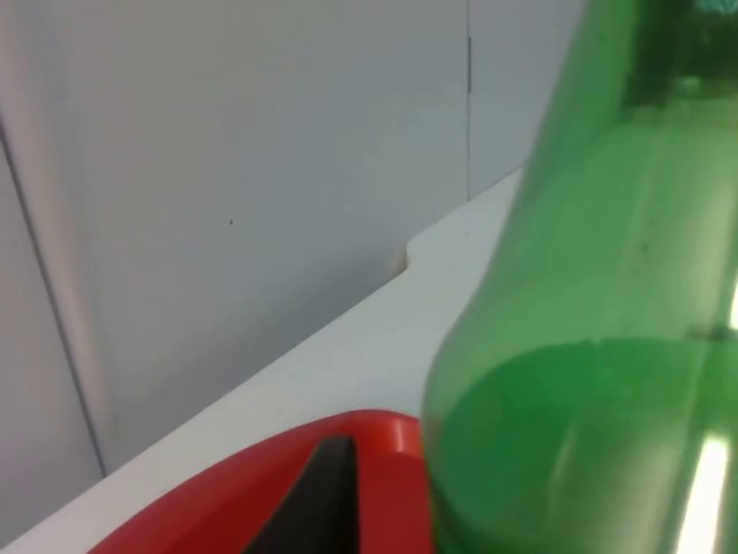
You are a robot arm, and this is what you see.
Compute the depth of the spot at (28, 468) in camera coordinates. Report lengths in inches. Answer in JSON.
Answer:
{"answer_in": 12.7}
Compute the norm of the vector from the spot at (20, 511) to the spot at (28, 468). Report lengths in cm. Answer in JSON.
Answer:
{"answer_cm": 1.9}
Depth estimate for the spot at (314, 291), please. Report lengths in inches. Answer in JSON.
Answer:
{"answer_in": 18.7}
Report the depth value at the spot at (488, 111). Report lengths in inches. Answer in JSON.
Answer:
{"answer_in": 24.7}
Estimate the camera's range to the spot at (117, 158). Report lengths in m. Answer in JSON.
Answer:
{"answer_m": 0.329}
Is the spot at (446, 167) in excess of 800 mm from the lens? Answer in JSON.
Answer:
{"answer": false}
